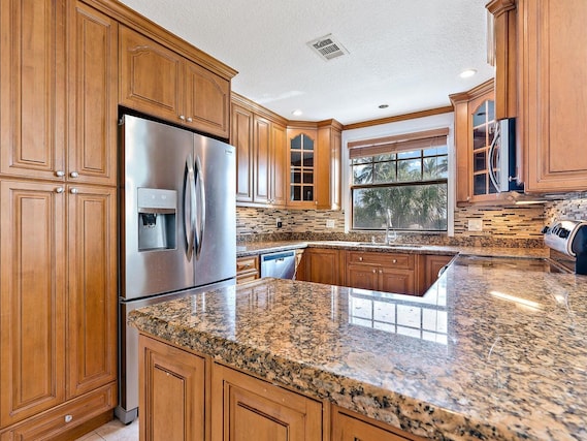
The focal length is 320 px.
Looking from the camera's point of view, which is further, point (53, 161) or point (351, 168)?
point (351, 168)

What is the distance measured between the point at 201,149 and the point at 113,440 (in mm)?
1808

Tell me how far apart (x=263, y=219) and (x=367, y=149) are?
1.63 metres

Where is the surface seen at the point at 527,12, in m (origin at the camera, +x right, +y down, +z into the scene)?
(1.01, -0.89, 1.43)

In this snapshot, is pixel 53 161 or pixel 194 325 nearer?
pixel 194 325

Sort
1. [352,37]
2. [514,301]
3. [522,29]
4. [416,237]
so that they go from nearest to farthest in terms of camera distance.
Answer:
[514,301], [522,29], [352,37], [416,237]

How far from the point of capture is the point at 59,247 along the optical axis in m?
1.60

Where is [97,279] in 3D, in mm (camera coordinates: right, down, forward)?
(-1093, 327, 1751)

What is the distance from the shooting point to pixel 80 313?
5.51ft

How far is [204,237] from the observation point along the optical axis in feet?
7.47

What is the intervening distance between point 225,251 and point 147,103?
1157 mm

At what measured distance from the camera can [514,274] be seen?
1.63m

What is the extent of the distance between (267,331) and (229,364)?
0.11 m

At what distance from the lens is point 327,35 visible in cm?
217

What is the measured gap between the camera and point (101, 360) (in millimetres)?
1771

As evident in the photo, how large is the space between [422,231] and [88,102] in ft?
11.6

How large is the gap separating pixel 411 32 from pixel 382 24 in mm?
239

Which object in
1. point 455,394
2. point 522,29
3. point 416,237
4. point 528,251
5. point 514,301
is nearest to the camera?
point 455,394

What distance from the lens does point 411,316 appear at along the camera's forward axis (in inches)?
32.7

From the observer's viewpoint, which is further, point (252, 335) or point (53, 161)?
point (53, 161)

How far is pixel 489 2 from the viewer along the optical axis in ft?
6.03

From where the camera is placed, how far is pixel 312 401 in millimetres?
581

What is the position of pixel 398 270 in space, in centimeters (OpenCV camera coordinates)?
(107, 51, 333)
